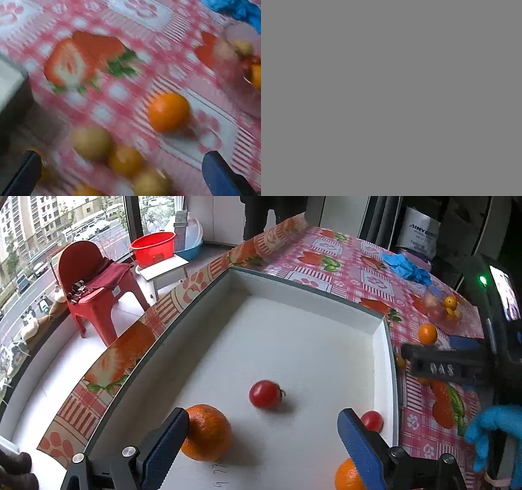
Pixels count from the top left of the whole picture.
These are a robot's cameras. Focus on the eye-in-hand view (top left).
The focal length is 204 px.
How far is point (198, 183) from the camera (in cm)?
15.0
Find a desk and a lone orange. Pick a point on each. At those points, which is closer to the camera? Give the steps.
Desk: at (113, 10), depth ~ 23.6 cm
Lone orange: at (169, 111), depth ~ 14.5 cm
Compare the depths: 14.5 < 23.6
Answer: lone orange
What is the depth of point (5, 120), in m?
0.13
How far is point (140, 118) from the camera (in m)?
0.17
